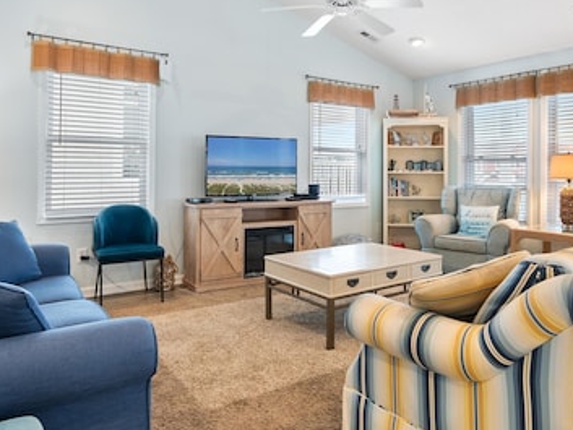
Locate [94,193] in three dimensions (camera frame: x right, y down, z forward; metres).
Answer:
(-1.74, -0.21, 4.56)

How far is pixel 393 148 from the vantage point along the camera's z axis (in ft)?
20.0

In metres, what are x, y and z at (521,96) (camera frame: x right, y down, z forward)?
(2.59, -1.31, 5.17)

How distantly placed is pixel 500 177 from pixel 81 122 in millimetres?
4494

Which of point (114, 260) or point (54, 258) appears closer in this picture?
point (54, 258)

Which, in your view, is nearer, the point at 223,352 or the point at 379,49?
the point at 223,352

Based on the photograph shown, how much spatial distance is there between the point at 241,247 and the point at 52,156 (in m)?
1.89

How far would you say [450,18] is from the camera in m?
4.65

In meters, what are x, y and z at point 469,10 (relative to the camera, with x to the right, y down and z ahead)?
(1.75, -1.95, 4.43)

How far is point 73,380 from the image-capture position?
1.55 m

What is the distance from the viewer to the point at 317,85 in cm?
568

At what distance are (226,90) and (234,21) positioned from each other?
743 mm

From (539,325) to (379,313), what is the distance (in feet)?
2.08

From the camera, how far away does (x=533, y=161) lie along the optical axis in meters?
5.23

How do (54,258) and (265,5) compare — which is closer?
(54,258)

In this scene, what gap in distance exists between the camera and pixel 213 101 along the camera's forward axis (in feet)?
16.5

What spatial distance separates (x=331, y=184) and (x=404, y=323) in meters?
4.35

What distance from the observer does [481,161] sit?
5.77 m

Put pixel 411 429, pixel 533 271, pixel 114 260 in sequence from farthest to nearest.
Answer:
pixel 114 260 → pixel 411 429 → pixel 533 271

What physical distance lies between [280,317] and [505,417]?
2.39m

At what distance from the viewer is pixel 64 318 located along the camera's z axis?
7.75 ft

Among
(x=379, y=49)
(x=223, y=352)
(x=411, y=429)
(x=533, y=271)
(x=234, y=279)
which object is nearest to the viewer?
(x=533, y=271)

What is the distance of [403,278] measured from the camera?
3453 millimetres
